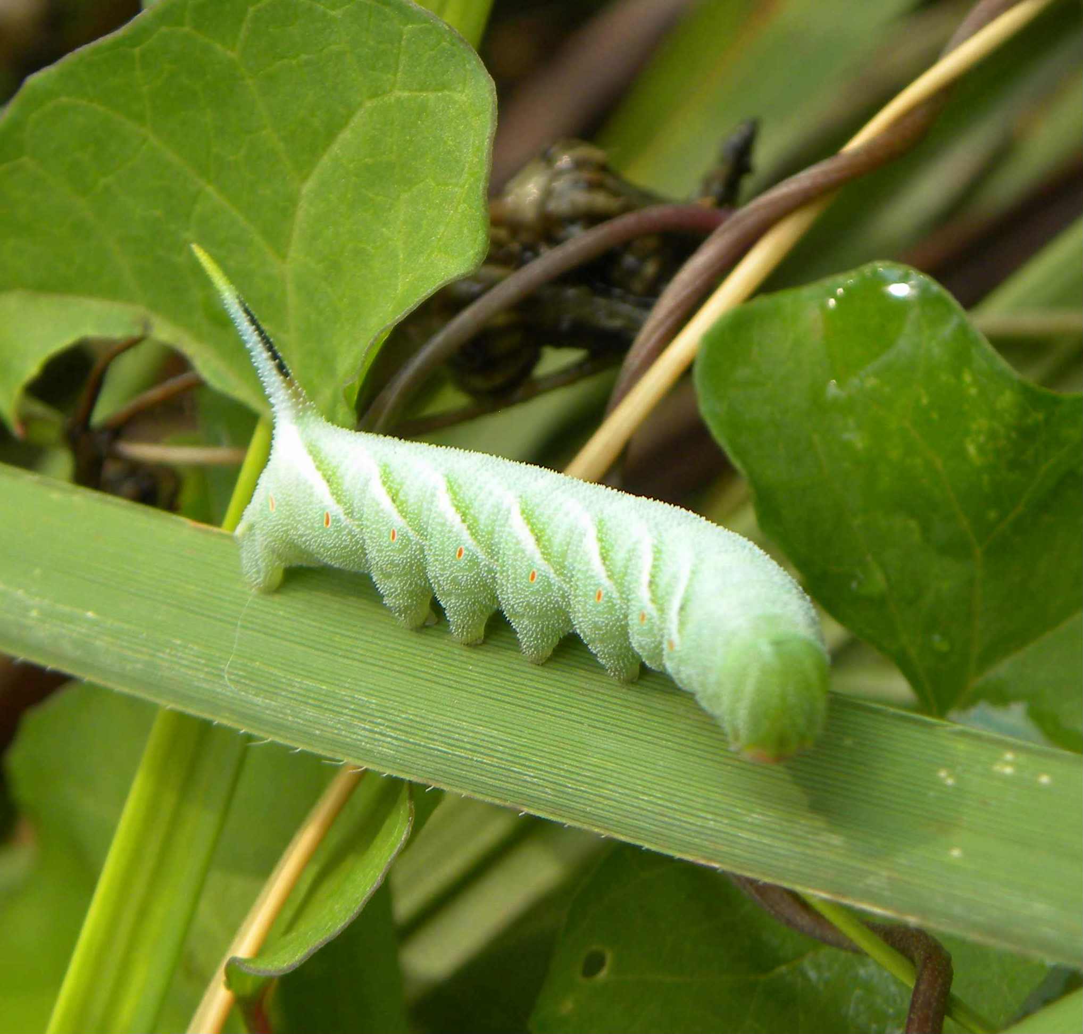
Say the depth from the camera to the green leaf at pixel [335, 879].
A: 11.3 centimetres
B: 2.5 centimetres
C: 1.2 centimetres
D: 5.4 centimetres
A
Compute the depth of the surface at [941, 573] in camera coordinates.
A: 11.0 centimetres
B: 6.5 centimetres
A
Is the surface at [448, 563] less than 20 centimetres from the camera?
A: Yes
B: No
A
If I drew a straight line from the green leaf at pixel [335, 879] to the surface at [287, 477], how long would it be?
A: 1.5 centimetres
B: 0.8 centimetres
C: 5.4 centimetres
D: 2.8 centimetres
D
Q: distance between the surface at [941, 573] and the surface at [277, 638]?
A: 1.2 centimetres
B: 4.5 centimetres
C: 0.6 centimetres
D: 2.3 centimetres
B
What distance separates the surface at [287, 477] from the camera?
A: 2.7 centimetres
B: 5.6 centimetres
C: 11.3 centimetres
C
